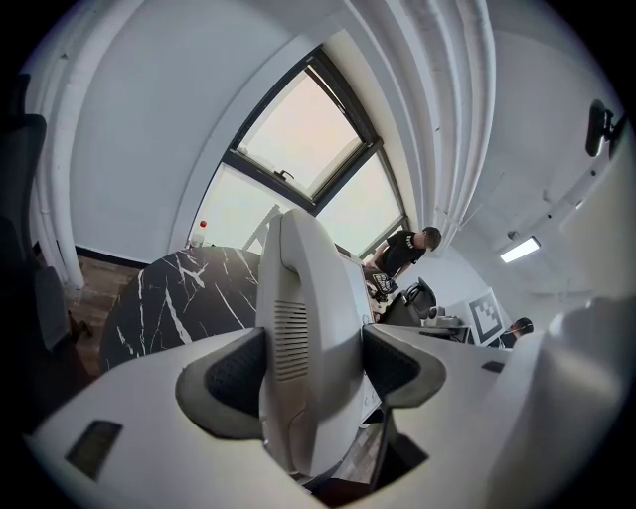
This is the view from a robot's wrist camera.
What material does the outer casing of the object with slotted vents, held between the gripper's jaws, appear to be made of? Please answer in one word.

Plastic

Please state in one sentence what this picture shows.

The picture shows a gripper holding a white device with slotted vents in a bright room with large windows and people in the background.

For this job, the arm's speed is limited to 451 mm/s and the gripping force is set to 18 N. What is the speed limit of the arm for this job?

The arm's speed limit is 451 mm/s.

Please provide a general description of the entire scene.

A wide-angle, fisheye view shows a pale gripper holding a white, vented device upright in a light-coloured room. A dark, round surface with white veining lies behind it, beneath dark-framed windows. A person in dark clothing stands near the windows, and another person's head is visible further to the right.

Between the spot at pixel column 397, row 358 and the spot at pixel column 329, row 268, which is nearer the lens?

The spot at pixel column 397, row 358

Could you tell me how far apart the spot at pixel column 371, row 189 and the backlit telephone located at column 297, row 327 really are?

1.818m

